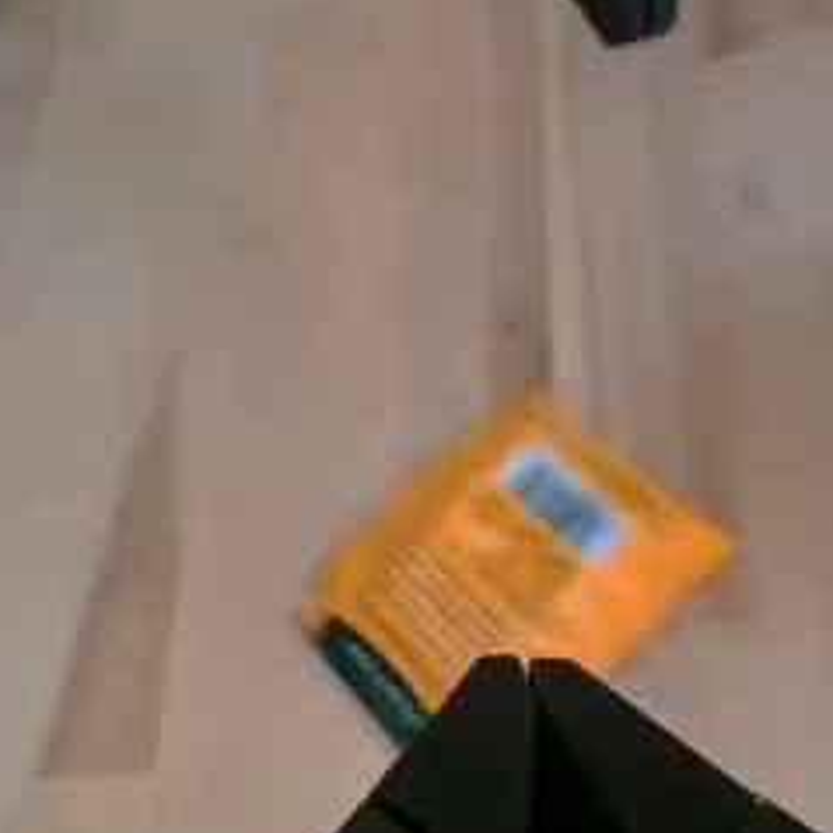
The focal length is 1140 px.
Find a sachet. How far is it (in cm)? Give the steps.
Position in the image: (516, 575)
Opposite edges: (367, 708), (632, 463)
Span in the image = sqrt((632 - 367)^2 + (708 - 463)^2) = 361 px
Physical span: about 7.5 cm
Distance from the camera = focal length * physical span / span in the image = 1140 * 7.5 / 361 = 23.7 cm
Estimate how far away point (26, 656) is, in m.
0.275
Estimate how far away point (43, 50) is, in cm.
39.4
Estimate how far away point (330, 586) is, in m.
0.248
